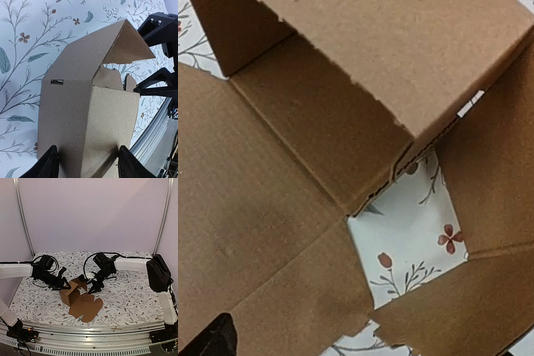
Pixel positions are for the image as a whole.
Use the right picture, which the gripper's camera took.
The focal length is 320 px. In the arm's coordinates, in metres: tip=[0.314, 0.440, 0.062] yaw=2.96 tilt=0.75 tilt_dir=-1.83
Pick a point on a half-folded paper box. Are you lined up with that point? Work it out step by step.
Half-folded paper box: at (345, 128)
Spot straight below the gripper: (332, 311)
Offset right in the image ≈ 0.008 m
Offset up in the image ≈ 0.091 m
Image right, in the arm's axes = (cos(yaw), sin(yaw)) = (cos(2.96), sin(2.96)) = (-0.984, 0.181)
Image up, in the arm's axes = (-sin(yaw), cos(yaw)) = (-0.181, -0.984)
Move = offset right · image right + offset up · image up = 0.008 · (-0.984, 0.181) + 0.091 · (-0.181, -0.984) = (-0.024, -0.088) m
New position = tip + move = (0.314, 0.440) + (-0.024, -0.088) = (0.290, 0.352) m
Length of the move = √((-0.024)² + (-0.088)²) = 0.091 m
Lined up (within 0.02 m)? 0.091 ≥ 0.02, so no
